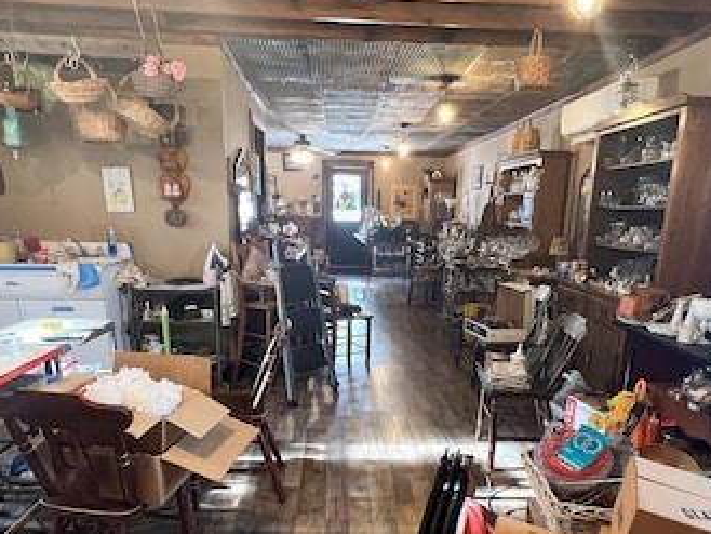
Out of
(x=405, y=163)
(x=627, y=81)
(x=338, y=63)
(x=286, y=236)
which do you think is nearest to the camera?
(x=627, y=81)

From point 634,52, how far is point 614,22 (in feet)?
2.57

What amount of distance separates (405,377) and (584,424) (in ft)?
11.4

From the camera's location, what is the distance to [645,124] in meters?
3.92

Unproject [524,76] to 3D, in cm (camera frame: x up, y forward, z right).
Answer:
(105, 337, 98)

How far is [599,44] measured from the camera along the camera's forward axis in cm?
462

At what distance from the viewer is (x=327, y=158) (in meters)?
13.4

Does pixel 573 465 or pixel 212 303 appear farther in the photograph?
pixel 212 303

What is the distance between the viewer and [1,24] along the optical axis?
479 centimetres

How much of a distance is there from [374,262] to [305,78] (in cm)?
577

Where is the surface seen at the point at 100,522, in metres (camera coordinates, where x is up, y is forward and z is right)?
(-0.91, 1.84, -0.90)

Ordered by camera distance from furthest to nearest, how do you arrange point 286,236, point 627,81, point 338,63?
1. point 286,236
2. point 338,63
3. point 627,81

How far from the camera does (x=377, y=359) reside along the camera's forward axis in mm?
5478

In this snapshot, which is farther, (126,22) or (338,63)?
(338,63)

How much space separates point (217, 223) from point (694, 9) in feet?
12.3

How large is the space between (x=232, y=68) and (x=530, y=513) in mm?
5010

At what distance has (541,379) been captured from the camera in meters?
3.37

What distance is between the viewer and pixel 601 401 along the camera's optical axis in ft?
8.76

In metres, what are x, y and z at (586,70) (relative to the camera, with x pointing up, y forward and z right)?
(1.78, 5.50, 2.20)

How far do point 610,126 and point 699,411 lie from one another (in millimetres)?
2608

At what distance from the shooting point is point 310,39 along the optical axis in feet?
15.9

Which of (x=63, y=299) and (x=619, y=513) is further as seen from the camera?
(x=63, y=299)

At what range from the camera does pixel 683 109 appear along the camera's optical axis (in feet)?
10.6
